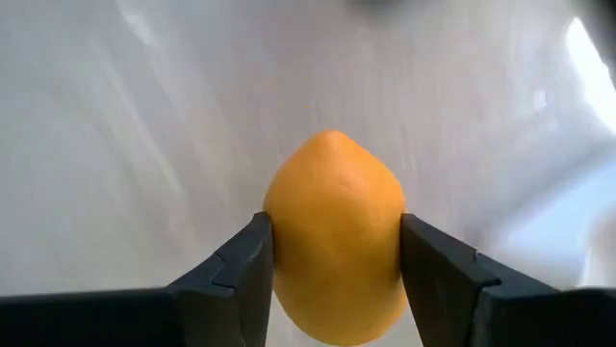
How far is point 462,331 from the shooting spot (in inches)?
2.58

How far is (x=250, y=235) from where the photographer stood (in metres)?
0.085

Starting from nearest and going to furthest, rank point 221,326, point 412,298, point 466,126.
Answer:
1. point 221,326
2. point 412,298
3. point 466,126

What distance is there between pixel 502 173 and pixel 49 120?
28.8cm

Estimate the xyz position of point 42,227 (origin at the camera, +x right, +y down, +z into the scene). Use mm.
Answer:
(-154, 31, 174)

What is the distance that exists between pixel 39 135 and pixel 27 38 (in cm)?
5.6

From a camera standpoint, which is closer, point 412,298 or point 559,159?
point 412,298

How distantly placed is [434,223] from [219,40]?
0.181 metres

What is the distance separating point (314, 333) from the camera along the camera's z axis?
101 mm

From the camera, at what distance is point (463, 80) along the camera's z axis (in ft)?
0.702

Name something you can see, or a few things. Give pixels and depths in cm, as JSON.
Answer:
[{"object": "lemon", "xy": [335, 236], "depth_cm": 9.1}]

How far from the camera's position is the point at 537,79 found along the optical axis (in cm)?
22.2

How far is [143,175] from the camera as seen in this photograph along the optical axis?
183 millimetres

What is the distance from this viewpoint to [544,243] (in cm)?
21.9

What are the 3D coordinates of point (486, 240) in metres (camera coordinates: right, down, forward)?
(0.119, 0.046, 0.213)

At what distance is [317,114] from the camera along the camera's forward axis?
0.199 metres

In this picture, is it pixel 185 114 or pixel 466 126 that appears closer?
pixel 185 114

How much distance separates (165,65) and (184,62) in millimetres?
11
